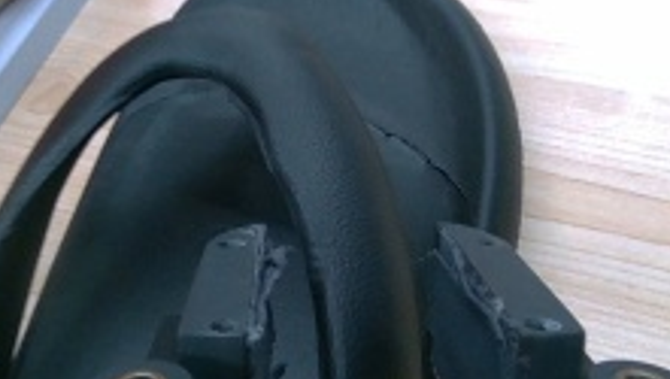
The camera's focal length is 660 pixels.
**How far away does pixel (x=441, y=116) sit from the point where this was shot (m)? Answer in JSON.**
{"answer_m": 0.181}

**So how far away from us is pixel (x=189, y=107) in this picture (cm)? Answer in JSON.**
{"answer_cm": 19.2}

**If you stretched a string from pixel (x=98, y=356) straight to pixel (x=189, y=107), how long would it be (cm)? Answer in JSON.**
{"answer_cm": 7.5}

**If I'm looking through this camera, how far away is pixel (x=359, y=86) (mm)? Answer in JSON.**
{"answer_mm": 192}

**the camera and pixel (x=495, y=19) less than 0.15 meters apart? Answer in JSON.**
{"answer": false}

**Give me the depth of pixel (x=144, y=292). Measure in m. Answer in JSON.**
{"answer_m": 0.170}

